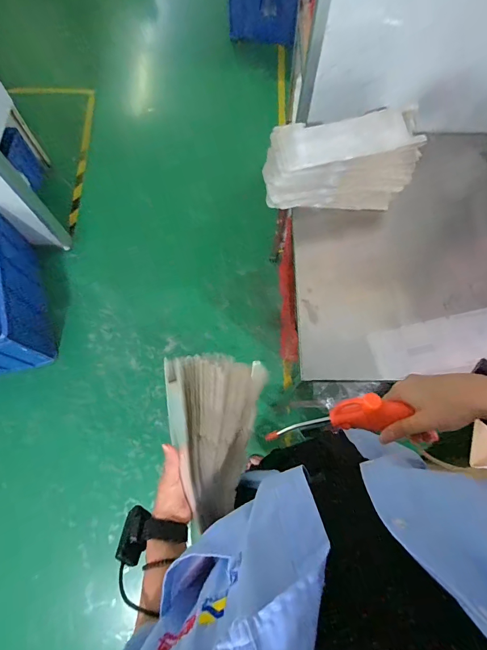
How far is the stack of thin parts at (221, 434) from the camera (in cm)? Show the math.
Opposite edges: (200, 355), (200, 534)
True span ≈ 24.4 cm
Span in the image = 534 - 355 = 179 px
Focal length ≈ 350 px
Depth = focal length * true span / span in the image = 350 * 24.4 / 179 = 47.7 cm
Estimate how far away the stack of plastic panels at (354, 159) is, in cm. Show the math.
Opposite edges: (266, 159), (419, 159)
True span ≈ 36.9 cm
Span in the image = 419 - 266 = 153 px
Depth = focal length * true span / span in the image = 350 * 36.9 / 153 = 84.4 cm
